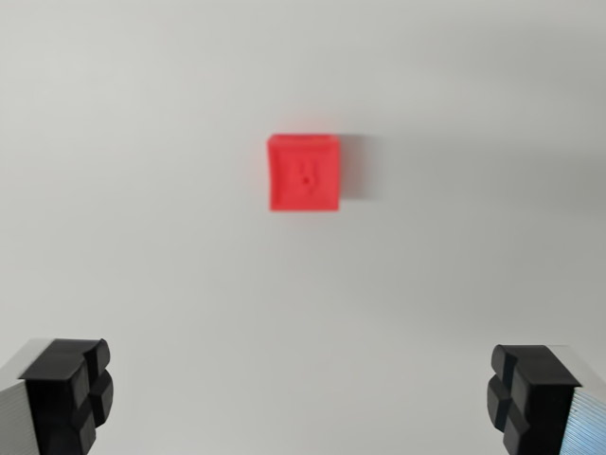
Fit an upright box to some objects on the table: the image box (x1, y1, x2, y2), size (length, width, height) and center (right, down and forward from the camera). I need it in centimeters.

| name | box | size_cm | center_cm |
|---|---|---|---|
| red cube | [268, 135, 340, 210] | [5.4, 5.3, 5.0] | [0.2, -4.6, 38.0] |

